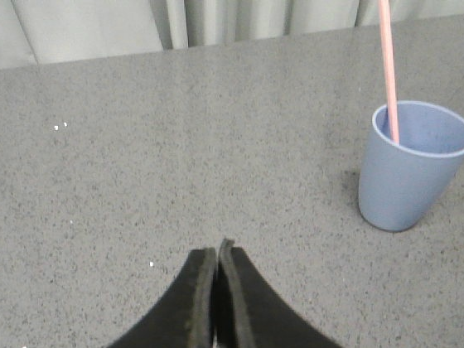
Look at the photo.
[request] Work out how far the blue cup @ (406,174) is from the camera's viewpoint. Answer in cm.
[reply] approx. 32.1 cm
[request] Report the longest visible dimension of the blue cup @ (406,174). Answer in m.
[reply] approx. 0.114 m
